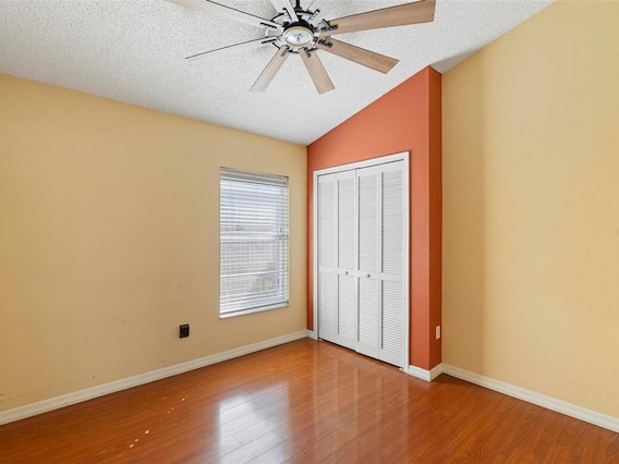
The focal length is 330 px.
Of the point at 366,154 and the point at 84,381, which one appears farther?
the point at 366,154

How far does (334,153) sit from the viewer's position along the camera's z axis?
383 cm

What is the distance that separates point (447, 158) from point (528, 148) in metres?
0.65

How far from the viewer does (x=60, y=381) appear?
2.49 meters

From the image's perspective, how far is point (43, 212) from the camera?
7.98 ft

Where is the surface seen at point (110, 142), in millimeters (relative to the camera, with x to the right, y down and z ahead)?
(-1644, -743, 2733)

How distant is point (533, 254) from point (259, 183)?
2.68m

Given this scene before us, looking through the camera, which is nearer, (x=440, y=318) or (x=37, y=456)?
(x=37, y=456)

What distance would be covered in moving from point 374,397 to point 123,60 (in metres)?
3.15

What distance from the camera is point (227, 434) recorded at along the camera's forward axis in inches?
86.8

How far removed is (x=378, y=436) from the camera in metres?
2.19

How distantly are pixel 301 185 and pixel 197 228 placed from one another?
56.1 inches

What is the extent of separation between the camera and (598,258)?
2347mm

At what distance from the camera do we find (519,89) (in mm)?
2717

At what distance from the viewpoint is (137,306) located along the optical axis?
2.87 meters

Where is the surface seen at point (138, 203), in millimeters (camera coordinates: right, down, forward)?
(-1482, -251, 2873)

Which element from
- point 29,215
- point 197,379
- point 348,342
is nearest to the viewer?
point 29,215

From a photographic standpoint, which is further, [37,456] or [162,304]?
[162,304]

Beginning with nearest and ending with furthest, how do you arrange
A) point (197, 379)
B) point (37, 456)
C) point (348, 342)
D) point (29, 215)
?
point (37, 456), point (29, 215), point (197, 379), point (348, 342)

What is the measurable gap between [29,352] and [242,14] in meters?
2.67

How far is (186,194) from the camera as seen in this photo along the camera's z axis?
3164 millimetres

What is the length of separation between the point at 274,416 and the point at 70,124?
269 cm

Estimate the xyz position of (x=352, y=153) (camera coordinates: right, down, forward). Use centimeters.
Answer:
(46, -86, 361)
